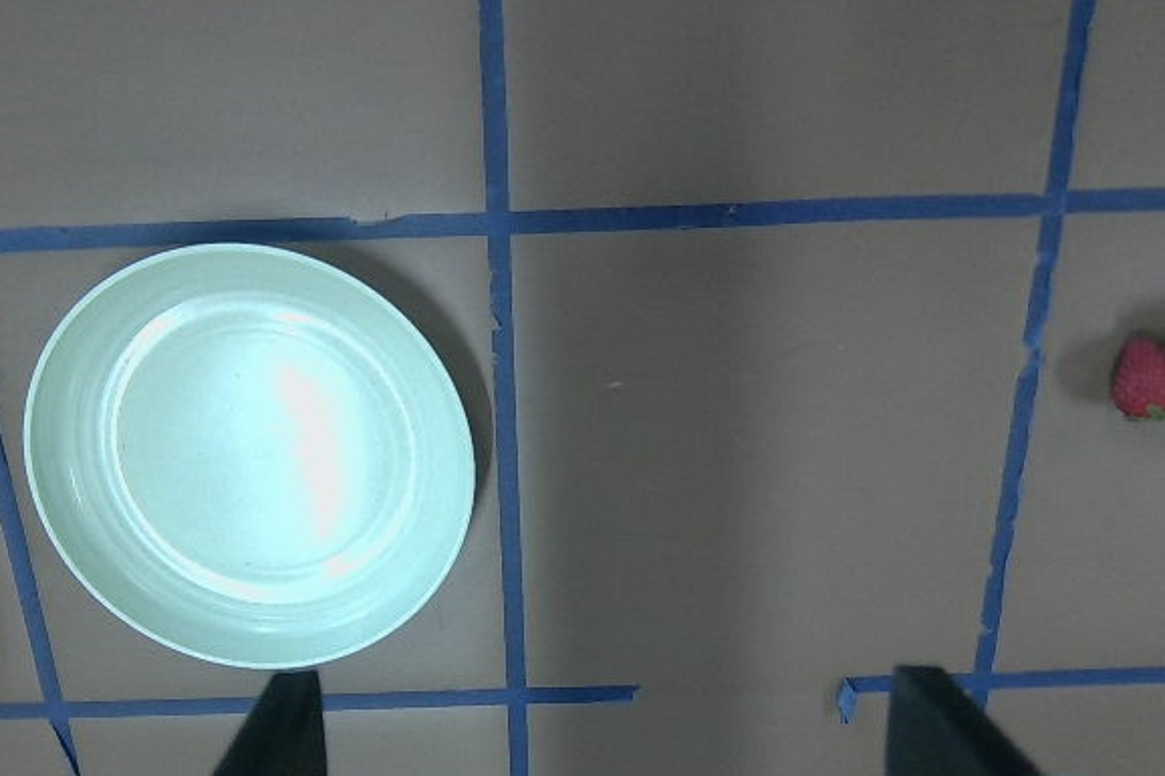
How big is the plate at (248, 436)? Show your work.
Actual size ~ 19.6 cm
Edges: (27, 456), (472, 456)
Size in pixels = 472 - 27 = 445 px
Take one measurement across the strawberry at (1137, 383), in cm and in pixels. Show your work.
Actual size ~ 3.9 cm
Edges: (1137, 333), (1137, 418)
Size in pixels = 418 - 333 = 85 px
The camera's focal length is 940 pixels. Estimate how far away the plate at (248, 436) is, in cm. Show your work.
Depth = focal length * actual size / size in pixels = 940 * 19.6 / 445 = 41.4 cm
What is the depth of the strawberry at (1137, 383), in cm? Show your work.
Depth = focal length * actual size / size in pixels = 940 * 3.9 / 85 = 43.1 cm
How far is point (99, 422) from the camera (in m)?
0.423
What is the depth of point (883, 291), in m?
0.414
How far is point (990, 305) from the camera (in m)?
0.416
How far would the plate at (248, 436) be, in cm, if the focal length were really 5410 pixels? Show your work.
Depth = focal length * actual size / size in pixels = 5410 * 19.6 / 445 = 238.3 cm
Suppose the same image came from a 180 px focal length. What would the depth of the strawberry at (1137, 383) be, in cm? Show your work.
Depth = focal length * actual size / size in pixels = 180 * 3.9 / 85 = 8.3 cm
